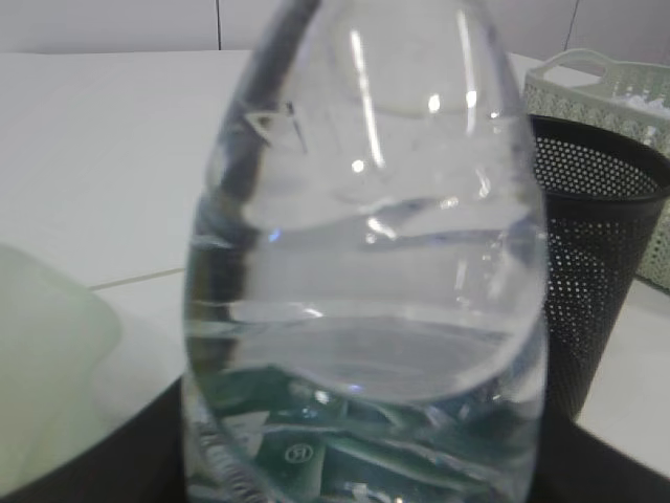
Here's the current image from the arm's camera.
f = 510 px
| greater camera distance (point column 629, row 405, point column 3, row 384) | Point column 629, row 405. |
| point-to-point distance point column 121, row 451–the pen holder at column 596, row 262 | 0.148 metres. |
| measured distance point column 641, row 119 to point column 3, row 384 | 0.318 metres. |
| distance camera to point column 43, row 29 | 0.691 metres. |
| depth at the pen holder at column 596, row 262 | 0.166 metres. |
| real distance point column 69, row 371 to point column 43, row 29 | 0.648 metres. |
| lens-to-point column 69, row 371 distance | 0.207 metres. |
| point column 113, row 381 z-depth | 0.207 metres. |
